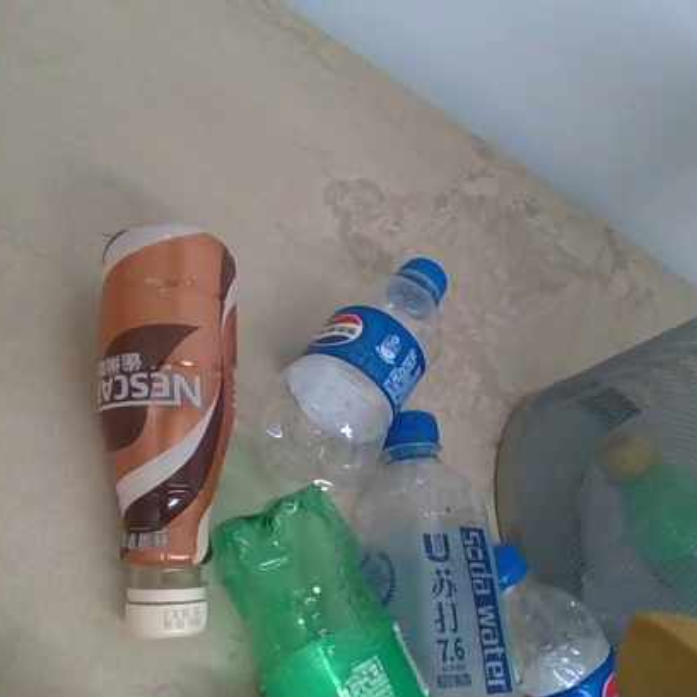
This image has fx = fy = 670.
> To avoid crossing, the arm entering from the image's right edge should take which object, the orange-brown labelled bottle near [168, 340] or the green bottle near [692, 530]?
the green bottle
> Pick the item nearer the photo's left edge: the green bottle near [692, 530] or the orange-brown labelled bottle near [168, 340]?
the orange-brown labelled bottle
